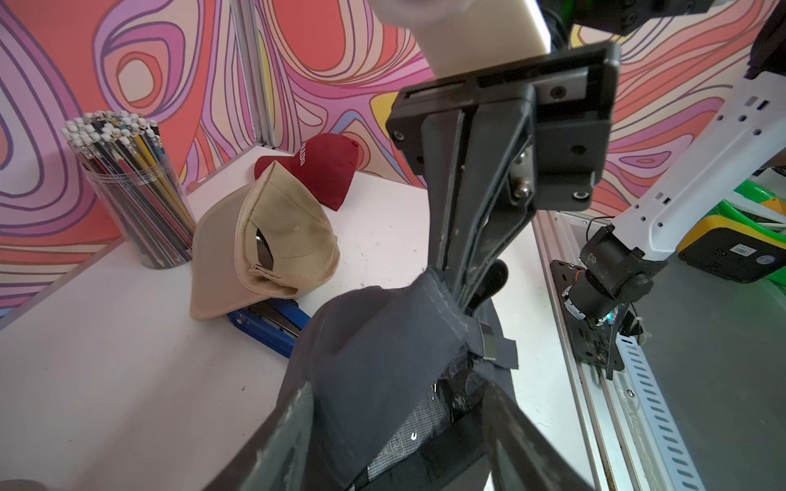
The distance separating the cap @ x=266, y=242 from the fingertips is 38.7 centimeters.
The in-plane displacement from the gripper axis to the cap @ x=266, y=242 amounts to 19.8 centimeters to the left and 10.6 centimeters down.
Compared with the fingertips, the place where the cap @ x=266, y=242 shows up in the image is higher.
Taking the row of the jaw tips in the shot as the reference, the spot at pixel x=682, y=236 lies above it.
